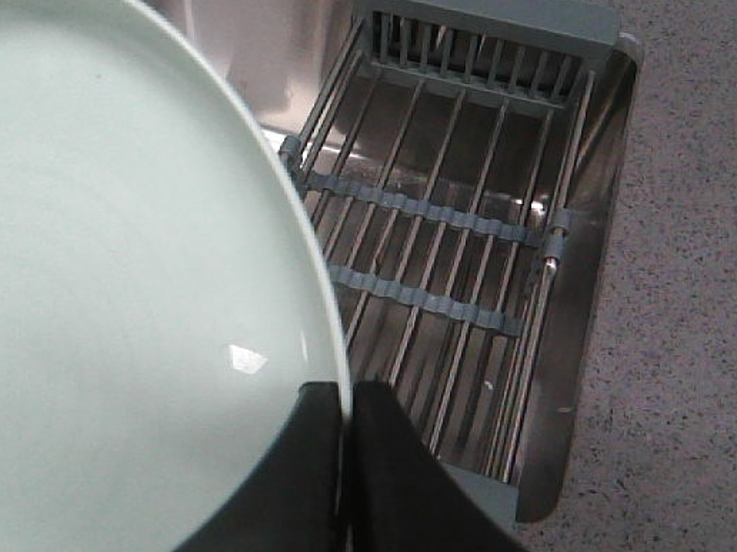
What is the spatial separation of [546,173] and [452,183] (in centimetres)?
6.9

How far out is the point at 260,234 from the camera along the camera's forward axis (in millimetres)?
139

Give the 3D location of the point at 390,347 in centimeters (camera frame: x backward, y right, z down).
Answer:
(-46.0, 1.5, 4.7)

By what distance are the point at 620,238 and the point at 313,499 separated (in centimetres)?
35.1

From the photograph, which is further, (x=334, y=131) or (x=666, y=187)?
(x=334, y=131)

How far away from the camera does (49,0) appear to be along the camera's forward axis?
0.454 feet

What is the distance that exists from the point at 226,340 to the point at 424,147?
432mm

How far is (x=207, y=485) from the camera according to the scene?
0.14 metres

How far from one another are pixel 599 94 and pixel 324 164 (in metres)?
0.20

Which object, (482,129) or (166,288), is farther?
(482,129)

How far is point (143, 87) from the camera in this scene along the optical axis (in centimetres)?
14.2

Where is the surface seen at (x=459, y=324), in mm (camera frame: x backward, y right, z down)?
(-465, 60, 32)

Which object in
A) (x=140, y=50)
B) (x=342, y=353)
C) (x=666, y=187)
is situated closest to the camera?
(x=342, y=353)

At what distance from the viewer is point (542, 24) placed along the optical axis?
484mm

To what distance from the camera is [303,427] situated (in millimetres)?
97

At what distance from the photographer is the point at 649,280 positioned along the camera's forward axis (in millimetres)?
383

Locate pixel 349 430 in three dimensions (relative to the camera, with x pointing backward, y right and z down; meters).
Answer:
(-0.104, -0.003, 0.023)

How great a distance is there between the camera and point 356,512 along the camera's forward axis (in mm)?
101

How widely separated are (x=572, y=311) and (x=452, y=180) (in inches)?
7.03

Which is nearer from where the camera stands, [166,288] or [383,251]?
[166,288]

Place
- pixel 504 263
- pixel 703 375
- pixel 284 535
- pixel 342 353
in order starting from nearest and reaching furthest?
1. pixel 284 535
2. pixel 342 353
3. pixel 703 375
4. pixel 504 263

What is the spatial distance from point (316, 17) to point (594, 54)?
21.5 centimetres

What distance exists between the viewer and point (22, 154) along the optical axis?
6.04 inches
